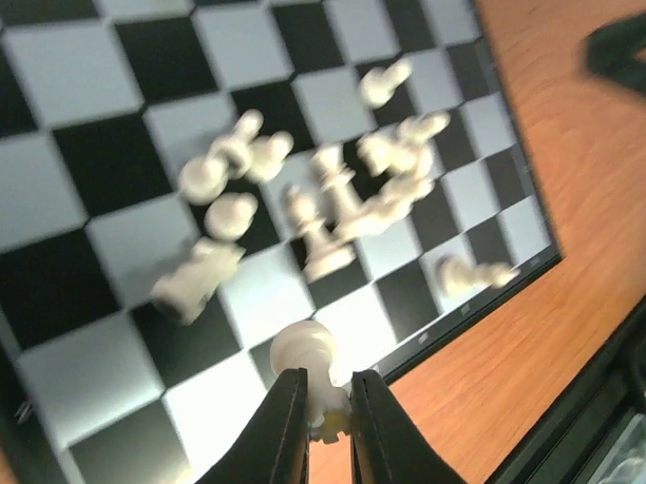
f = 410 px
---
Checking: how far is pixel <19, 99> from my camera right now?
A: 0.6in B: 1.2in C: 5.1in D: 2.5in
C
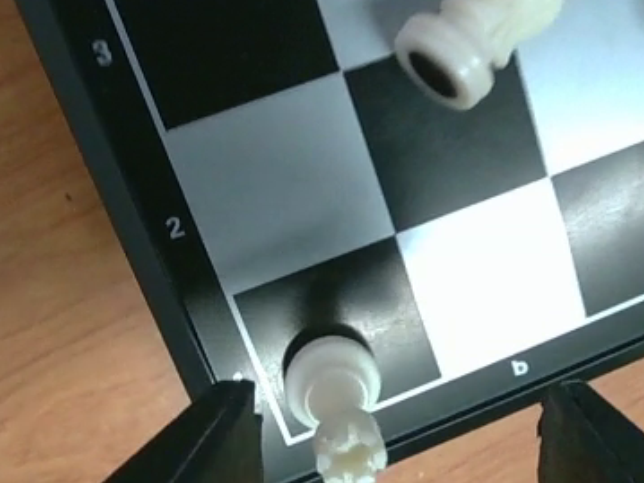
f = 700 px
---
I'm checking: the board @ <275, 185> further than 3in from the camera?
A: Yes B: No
A
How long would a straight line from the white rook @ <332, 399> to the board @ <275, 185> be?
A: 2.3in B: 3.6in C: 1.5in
C
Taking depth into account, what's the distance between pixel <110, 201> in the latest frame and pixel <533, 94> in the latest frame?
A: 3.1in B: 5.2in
A
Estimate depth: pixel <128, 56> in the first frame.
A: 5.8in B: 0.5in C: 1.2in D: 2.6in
A
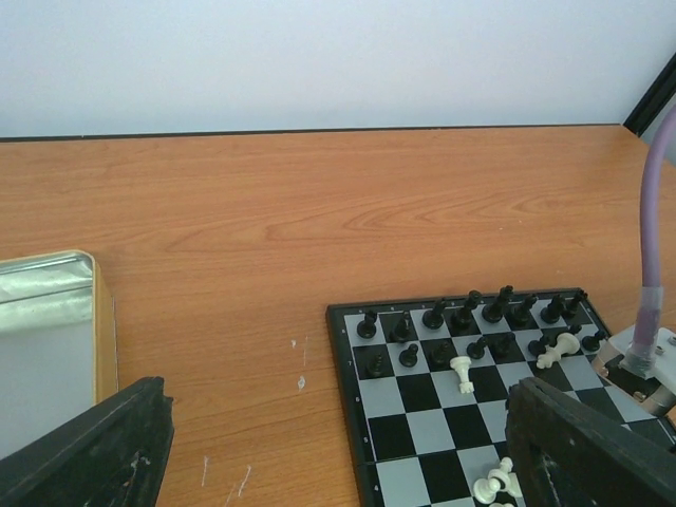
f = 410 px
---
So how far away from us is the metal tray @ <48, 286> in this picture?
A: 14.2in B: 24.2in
A
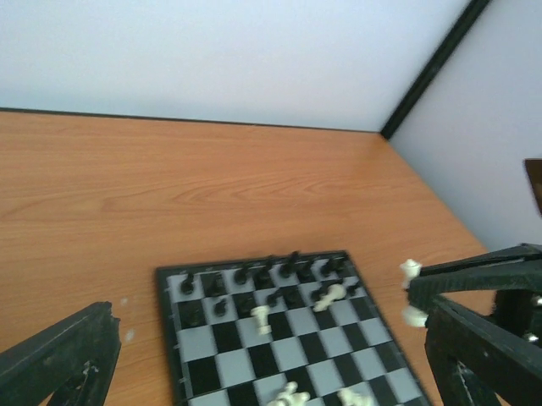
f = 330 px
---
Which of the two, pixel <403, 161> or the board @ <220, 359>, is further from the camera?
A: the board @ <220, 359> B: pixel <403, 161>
B
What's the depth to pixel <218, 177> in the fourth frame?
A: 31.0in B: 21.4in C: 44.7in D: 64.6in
B
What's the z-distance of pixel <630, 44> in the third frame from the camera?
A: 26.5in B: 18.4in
A
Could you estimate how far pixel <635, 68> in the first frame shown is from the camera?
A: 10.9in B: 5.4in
B
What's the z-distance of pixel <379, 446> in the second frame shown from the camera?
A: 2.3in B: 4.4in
B
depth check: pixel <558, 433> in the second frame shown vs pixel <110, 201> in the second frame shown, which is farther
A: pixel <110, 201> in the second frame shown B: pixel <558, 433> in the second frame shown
A
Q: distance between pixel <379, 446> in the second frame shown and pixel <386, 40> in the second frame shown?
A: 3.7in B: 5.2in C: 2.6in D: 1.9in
C
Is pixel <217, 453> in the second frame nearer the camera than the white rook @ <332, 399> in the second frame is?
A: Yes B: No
A
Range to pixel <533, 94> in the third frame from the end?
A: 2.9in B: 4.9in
B
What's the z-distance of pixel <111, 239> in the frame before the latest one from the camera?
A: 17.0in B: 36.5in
A
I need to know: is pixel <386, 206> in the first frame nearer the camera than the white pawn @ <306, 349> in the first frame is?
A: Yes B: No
B
